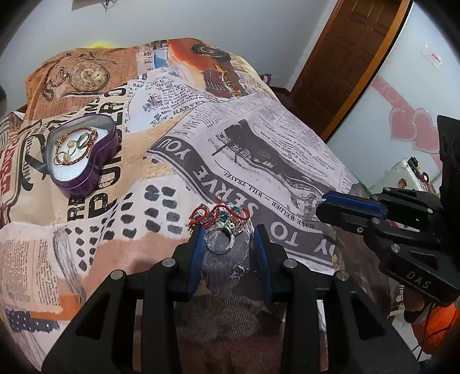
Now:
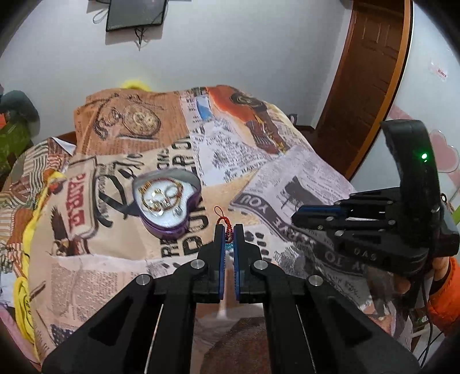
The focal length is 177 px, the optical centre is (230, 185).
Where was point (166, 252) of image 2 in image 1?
[72, 214]
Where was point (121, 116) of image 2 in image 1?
[68, 75]
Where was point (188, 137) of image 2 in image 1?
[126, 83]
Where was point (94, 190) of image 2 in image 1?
[22, 153]
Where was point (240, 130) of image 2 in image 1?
[191, 76]
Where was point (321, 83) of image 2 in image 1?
[301, 47]
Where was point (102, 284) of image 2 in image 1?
[17, 255]
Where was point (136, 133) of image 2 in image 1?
[82, 89]
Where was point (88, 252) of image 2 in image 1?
[9, 221]
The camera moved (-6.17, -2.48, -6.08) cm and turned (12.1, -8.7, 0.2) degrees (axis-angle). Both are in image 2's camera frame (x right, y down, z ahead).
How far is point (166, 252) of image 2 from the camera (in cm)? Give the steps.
In image 1: (72, 214)
Lens distortion: too large to triangulate
Depth ≈ 19.9 cm
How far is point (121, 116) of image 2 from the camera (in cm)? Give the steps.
In image 1: (68, 75)
Lens distortion: too large to triangulate
Depth ≈ 41.7 cm
